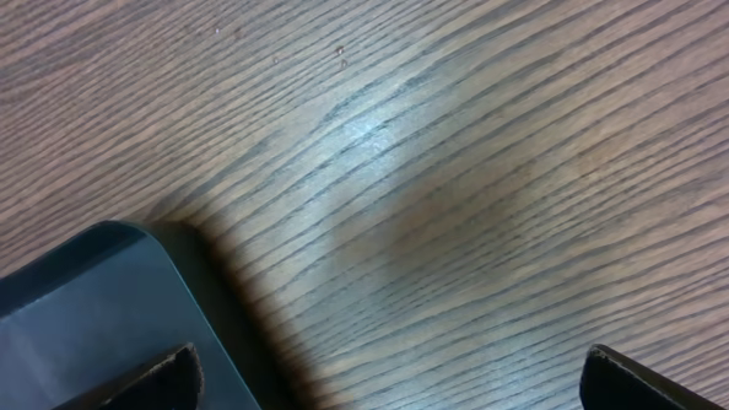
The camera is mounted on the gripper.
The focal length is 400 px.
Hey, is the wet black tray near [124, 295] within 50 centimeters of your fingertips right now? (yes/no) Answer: Yes.
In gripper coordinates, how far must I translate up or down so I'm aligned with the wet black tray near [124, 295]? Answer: Down by 5.7 centimeters.
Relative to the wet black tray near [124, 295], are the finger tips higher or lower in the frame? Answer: Lower.
